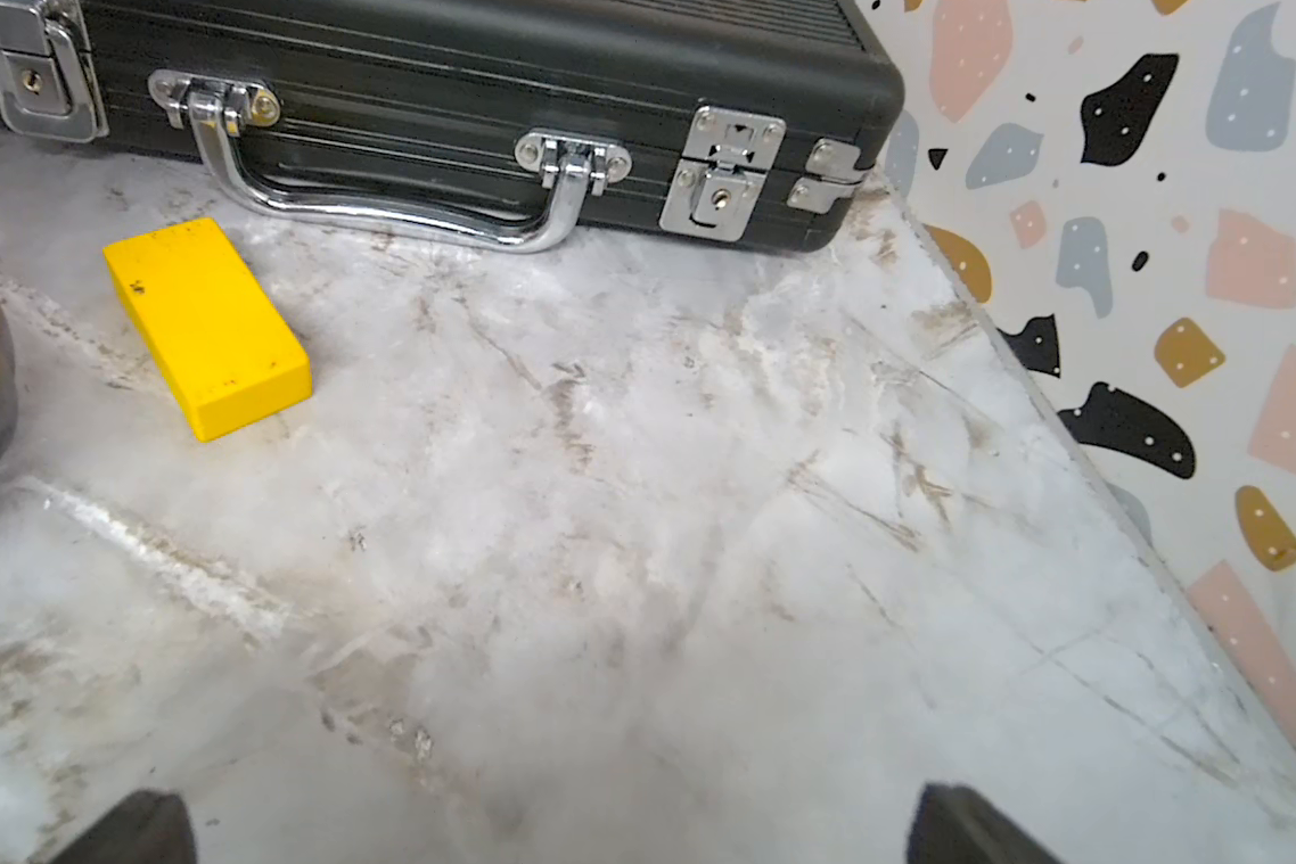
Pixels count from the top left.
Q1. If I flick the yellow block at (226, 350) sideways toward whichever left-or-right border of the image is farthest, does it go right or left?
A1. right

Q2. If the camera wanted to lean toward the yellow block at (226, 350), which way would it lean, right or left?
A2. left

